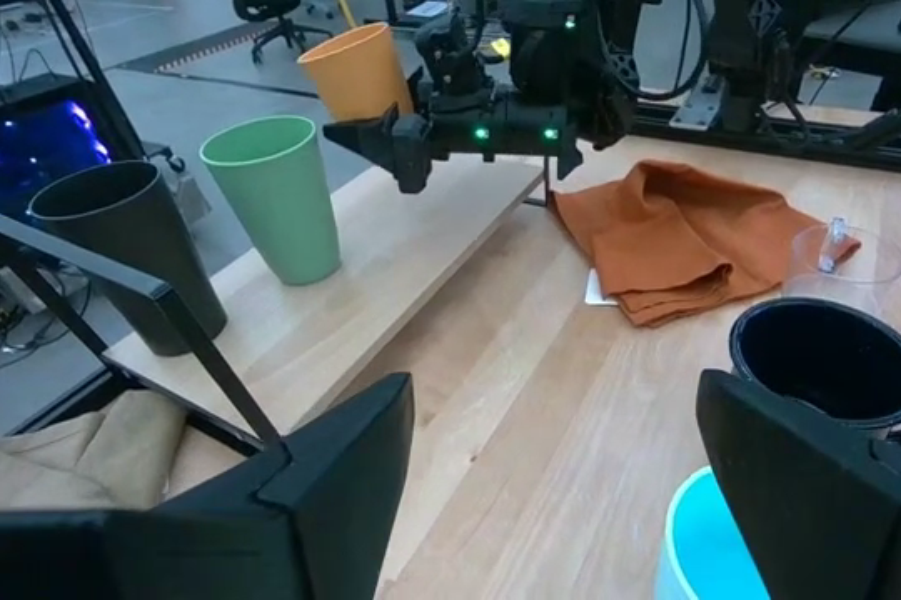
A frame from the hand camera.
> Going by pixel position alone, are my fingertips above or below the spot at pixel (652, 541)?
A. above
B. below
A
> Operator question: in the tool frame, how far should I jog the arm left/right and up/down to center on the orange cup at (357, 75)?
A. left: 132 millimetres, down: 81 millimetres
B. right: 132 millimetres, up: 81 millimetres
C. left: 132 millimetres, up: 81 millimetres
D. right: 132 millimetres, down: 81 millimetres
C
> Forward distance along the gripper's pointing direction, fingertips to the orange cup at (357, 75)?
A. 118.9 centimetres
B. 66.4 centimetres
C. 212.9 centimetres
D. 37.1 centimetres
D
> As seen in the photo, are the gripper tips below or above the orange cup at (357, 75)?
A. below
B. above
A
